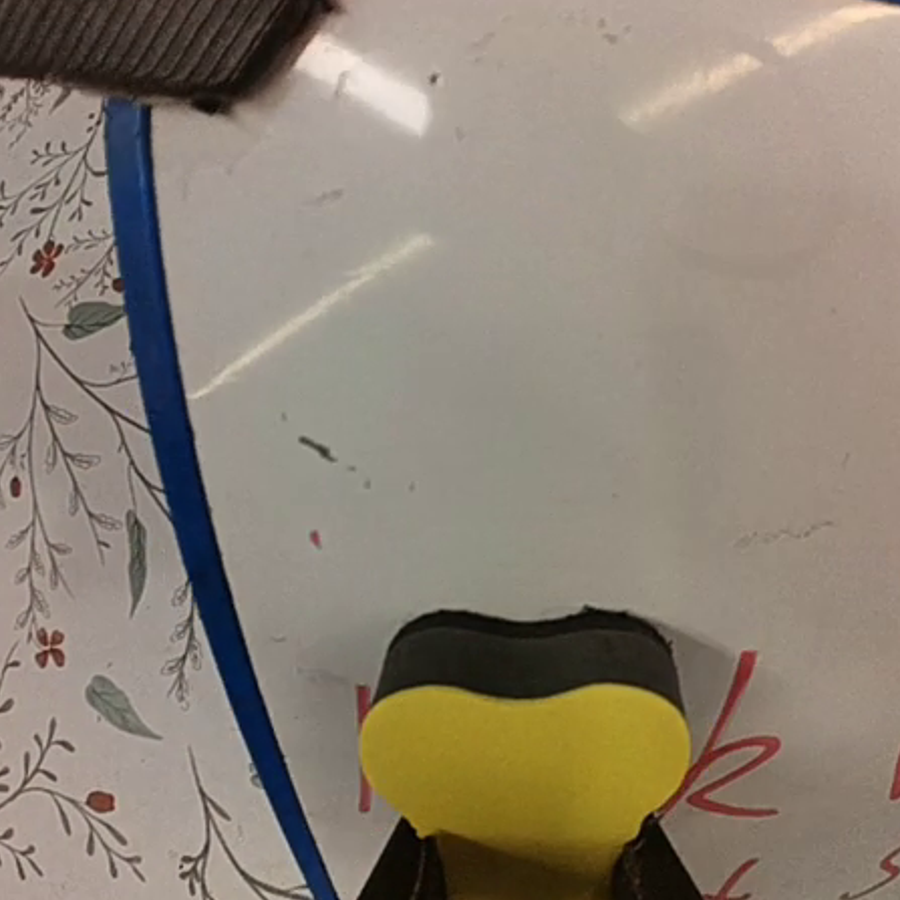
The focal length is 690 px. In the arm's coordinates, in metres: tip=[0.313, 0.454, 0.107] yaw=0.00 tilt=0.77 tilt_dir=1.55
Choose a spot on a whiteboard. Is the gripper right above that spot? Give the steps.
Whiteboard: at (723, 317)
Where the gripper would land: (527, 820)
Gap right in the image ≈ 0.022 m
Gap up in the image ≈ 0.056 m
Image right, in the arm's axes = (cos(yaw), sin(yaw)) = (cos(0.00), sin(0.00)) = (1.000, 0.000)
Image up, in the arm's axes = (-sin(yaw), cos(yaw)) = (0.000, 1.000)
Move = gap right × image right + gap up × image up = 0.022 × (1.000, 0.000) + 0.056 × (0.000, 1.000) = (0.022, 0.056) m
New position = tip + move = (0.313, 0.454) + (0.022, 0.056) = (0.335, 0.510) m
Length of the move = √(0.022² + 0.056²) = 0.060 m
Lined up (within 0.02 m)? 0.060 ≥ 0.02, so no
